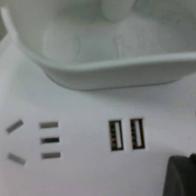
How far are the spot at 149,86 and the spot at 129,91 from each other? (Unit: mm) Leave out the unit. 8
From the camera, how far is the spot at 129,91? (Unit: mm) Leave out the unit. 128
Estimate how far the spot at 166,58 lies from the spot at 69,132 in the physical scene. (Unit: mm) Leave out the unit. 64
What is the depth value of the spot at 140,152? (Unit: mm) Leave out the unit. 127
